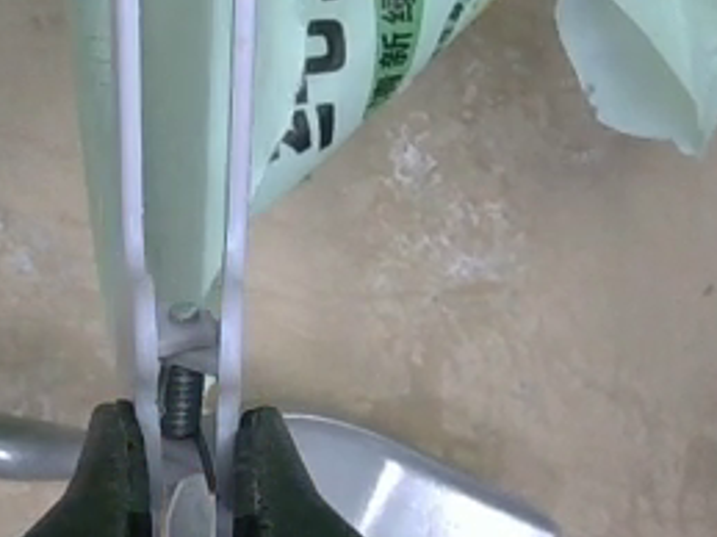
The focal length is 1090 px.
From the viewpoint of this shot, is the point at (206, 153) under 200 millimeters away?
yes

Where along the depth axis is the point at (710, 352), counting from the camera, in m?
0.418 meters

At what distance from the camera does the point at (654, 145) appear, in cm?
38.7 centimeters

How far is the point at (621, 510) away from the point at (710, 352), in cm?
6.9 centimeters

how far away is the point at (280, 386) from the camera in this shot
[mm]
382 millimeters

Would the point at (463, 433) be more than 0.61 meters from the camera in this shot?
no

